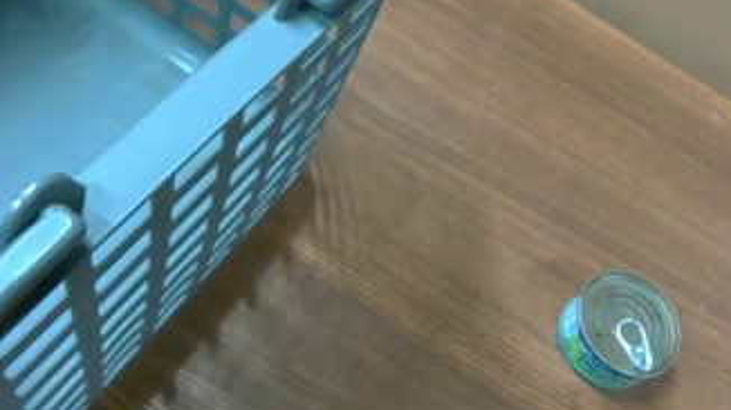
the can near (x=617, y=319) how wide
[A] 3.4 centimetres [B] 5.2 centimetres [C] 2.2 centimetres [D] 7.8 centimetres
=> [D] 7.8 centimetres
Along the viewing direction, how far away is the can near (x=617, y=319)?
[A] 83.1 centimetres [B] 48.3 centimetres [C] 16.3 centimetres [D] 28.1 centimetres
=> [B] 48.3 centimetres
